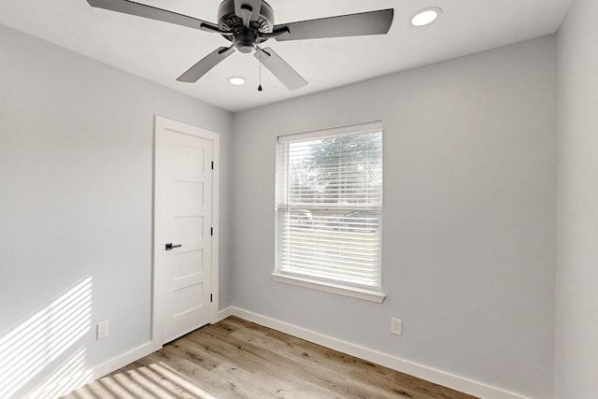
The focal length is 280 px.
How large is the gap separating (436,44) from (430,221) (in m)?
1.27

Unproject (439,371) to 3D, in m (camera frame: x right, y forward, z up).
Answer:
(1.07, 2.12, -1.31)

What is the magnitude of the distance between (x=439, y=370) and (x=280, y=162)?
235cm

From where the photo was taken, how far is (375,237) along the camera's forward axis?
8.18ft

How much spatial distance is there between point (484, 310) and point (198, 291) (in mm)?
2643

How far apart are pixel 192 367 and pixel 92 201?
1565 millimetres

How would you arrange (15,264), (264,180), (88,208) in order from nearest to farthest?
1. (15,264)
2. (88,208)
3. (264,180)

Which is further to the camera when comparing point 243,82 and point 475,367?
point 243,82

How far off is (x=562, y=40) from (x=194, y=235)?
328 cm

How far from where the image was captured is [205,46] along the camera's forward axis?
196 centimetres

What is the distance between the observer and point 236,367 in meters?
2.34

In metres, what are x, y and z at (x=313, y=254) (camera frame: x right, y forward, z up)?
(0.15, 2.87, -0.57)

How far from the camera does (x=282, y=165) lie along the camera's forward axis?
309cm

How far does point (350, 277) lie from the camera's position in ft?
8.58

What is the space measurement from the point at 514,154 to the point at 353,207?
1.25m

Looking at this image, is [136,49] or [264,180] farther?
[264,180]

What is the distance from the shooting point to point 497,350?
76.0 inches

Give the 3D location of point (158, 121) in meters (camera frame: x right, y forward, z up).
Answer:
(-1.31, 2.59, 0.73)

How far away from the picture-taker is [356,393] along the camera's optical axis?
79.9 inches

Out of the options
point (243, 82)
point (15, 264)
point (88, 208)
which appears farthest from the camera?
point (243, 82)

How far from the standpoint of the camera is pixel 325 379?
219cm

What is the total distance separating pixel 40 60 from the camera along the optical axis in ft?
6.22

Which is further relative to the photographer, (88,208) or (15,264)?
(88,208)
